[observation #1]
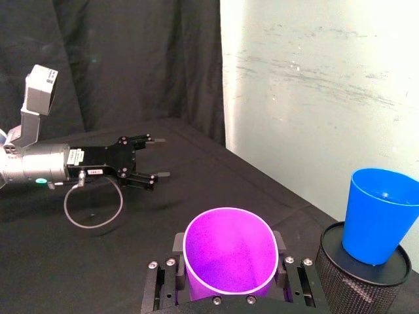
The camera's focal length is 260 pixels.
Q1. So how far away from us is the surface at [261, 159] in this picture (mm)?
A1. 1044 millimeters

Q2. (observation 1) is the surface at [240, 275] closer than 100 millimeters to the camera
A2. no

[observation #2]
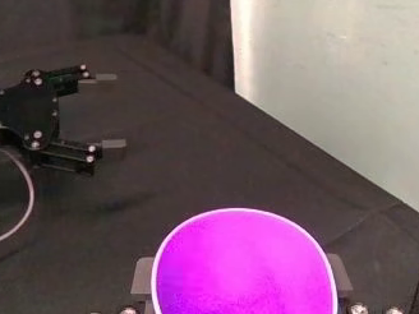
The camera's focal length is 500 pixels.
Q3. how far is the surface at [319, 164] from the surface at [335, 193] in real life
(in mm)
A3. 53 millimeters

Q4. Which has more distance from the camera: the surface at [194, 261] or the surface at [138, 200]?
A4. the surface at [138, 200]

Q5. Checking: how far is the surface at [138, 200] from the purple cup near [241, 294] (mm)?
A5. 329 millimeters

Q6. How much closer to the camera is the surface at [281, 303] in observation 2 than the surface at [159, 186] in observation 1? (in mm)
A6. 371 millimeters

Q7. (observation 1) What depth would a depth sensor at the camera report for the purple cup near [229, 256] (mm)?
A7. 172 millimeters

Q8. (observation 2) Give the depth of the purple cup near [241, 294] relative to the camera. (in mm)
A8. 176 millimeters

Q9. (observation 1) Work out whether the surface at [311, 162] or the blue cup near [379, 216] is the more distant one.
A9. the surface at [311, 162]

